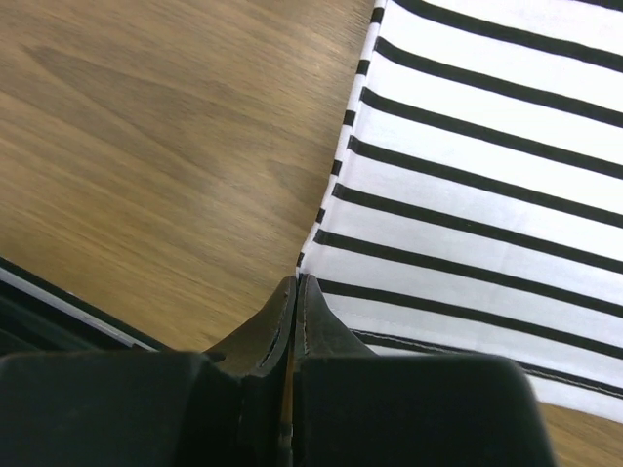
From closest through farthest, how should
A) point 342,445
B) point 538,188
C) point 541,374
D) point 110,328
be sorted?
point 342,445 < point 538,188 < point 541,374 < point 110,328

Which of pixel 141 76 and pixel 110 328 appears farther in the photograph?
pixel 110 328

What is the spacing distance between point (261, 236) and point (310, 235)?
0.023m

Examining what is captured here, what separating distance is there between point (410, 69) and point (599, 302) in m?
0.132

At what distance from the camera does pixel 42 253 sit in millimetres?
199

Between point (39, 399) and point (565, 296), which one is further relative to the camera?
point (565, 296)

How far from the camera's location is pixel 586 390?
181mm

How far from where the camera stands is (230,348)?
0.081m

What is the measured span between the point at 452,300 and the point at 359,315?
4.3 cm

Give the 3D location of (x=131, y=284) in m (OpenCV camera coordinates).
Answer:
(-0.092, 0.026, 0.197)

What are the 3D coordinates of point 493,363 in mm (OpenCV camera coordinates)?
(16, 11, 33)

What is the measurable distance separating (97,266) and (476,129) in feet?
0.627

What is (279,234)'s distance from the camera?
181 millimetres

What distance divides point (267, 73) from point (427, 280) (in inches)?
4.54

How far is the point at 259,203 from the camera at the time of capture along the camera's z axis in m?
0.178

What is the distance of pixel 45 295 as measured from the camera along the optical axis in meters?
0.207

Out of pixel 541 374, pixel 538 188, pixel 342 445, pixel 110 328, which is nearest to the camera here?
pixel 342 445

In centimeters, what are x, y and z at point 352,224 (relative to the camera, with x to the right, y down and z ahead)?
(1.8, -0.4, 17.3)

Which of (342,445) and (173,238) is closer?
(342,445)

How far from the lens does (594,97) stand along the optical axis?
0.492 feet

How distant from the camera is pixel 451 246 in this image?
0.171 metres

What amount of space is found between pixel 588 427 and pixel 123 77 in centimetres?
27.5

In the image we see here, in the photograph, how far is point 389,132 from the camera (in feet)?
0.530
